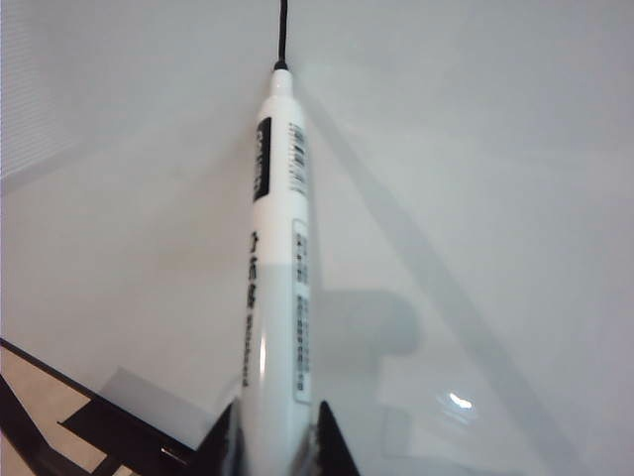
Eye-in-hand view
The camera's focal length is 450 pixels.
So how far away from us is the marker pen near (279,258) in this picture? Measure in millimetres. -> 107 mm
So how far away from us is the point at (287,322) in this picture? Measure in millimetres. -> 99 mm
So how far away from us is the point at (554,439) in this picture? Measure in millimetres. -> 183 mm
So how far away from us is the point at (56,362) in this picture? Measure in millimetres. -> 427 mm
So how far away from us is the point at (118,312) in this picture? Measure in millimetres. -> 304 mm
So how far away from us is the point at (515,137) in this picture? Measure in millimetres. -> 124 mm
